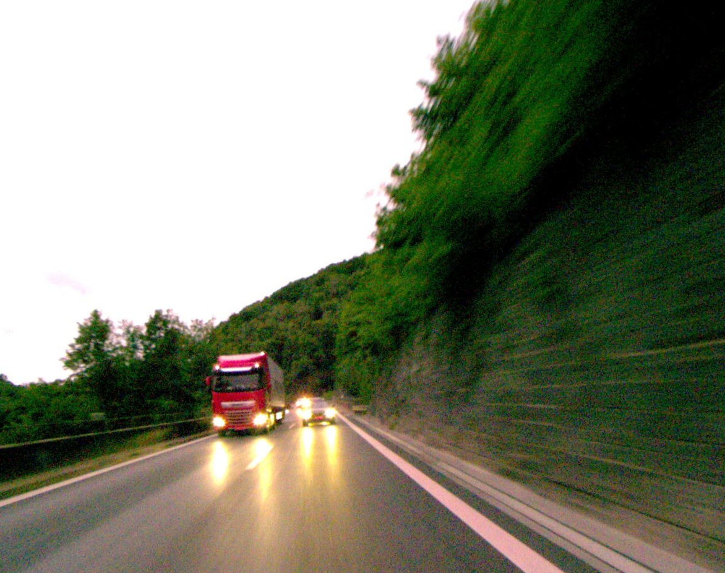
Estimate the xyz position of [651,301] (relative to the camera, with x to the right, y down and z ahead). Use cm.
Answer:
(301, 21, 637)

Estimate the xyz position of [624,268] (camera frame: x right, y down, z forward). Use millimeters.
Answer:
(3056, -141, 7189)

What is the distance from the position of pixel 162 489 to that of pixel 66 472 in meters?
4.15

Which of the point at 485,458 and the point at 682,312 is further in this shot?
the point at 485,458

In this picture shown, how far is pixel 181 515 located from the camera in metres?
7.61

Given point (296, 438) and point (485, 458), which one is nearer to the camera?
point (485, 458)

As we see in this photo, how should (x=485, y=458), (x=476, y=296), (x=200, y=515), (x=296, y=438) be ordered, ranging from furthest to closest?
(x=296, y=438)
(x=476, y=296)
(x=485, y=458)
(x=200, y=515)

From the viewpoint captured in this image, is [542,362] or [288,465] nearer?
[542,362]

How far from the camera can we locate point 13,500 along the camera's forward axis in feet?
29.6

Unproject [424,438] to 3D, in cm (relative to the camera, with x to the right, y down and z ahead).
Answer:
(179, 445, 1620)

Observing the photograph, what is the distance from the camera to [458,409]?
43.2 ft

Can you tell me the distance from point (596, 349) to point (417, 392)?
1264 centimetres

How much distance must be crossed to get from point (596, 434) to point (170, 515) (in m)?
5.91

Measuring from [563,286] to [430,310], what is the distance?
12.1 metres

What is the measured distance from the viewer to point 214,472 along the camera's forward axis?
41.4ft

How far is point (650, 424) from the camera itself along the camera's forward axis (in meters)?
5.66

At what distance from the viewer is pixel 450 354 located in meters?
15.8

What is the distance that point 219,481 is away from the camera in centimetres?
1098

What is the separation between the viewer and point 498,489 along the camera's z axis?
8.62 metres

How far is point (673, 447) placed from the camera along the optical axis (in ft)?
17.1

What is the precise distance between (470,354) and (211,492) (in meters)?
6.86

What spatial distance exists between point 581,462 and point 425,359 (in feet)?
42.3

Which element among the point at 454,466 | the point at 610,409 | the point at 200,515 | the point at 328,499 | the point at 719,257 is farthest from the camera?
the point at 454,466
